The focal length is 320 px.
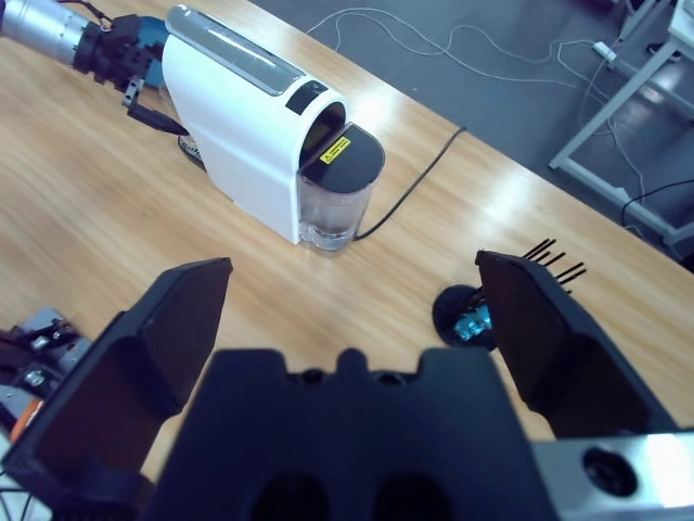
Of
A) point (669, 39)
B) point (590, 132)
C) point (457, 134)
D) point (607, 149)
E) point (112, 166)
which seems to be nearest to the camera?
point (112, 166)

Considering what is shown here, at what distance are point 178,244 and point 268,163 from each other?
0.696 feet

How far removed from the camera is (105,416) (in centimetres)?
6.5

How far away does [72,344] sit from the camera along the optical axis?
1.283 ft

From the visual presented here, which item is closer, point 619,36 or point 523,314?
point 523,314

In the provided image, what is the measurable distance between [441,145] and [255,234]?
1.304 feet

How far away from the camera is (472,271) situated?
0.529m

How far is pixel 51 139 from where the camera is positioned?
512mm

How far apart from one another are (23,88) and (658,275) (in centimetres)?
119.9

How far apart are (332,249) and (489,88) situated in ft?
6.538

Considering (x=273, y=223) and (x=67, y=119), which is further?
(x=67, y=119)

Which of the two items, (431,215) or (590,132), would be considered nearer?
(431,215)

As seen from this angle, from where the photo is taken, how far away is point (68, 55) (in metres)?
0.376

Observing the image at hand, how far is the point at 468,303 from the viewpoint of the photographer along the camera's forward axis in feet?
1.548

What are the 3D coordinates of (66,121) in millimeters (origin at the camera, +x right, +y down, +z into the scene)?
(-487, -261, 529)

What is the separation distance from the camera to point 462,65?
197.3cm

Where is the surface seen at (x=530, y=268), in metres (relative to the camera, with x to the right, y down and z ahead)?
(0.050, -0.002, 0.092)

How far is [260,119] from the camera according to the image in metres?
0.331

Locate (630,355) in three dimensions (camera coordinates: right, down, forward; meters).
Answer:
(0.441, 0.128, 0.509)

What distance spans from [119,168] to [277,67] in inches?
13.65

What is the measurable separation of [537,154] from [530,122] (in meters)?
0.246

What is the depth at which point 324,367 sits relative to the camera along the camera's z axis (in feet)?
1.429

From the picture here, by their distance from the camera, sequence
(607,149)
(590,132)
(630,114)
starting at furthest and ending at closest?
1. (630,114)
2. (607,149)
3. (590,132)
